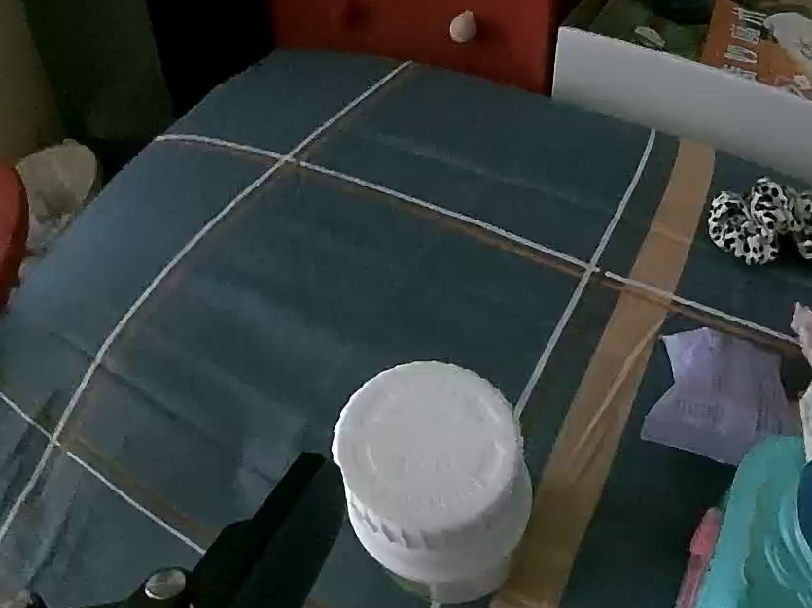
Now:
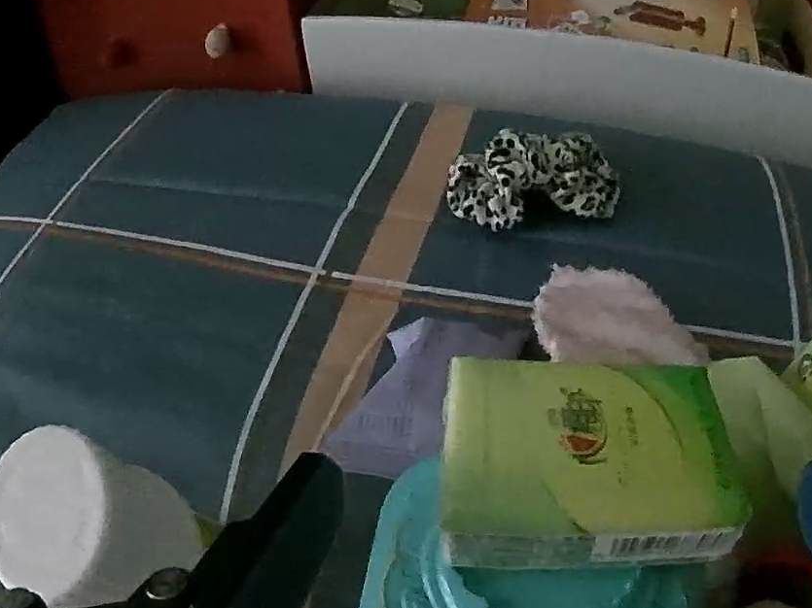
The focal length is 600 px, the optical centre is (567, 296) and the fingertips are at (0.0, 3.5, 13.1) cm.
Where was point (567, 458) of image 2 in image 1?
out of view
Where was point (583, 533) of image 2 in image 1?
out of view
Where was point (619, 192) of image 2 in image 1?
out of view
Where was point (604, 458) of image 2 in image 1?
out of view
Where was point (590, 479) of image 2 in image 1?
out of view
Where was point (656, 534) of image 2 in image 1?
out of view
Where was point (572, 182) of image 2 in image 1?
out of view
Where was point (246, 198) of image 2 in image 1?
[511, 185]
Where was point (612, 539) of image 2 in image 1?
out of view
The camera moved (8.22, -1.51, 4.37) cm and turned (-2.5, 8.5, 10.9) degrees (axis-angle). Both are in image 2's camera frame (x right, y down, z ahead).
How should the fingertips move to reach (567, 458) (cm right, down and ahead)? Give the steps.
Match in image 1: out of view, so can't triangulate
Estimated depth ≈ 12.0 cm
Right of the camera = (x - centre x) · depth / focal length = (567 - 567) · 12.0 / 600 = 0.0 cm
Down from the camera = (y - centre y) · depth / focal length = (458 - 296) · 12.0 / 600 = 3.2 cm
Offset = (right, down, depth) - fingertips = (0.0, 3.2, 12.0) - (0.0, 3.5, 13.1) = (0.0, -0.3, -1.1) cm
Between the fingers? yes
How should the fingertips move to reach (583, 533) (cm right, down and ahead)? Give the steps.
Match in image 1: out of view, so can't triangulate
Estimated depth ≈ 11.1 cm
Right of the camera ≈ 0.3 cm
Down from the camera ≈ 4.6 cm
Offset = (right, down, depth) - fingertips = (0.3, 4.6, 11.1) - (0.0, 3.5, 13.1) = (0.3, 1.1, -2.0) cm
Between the fingers? yes
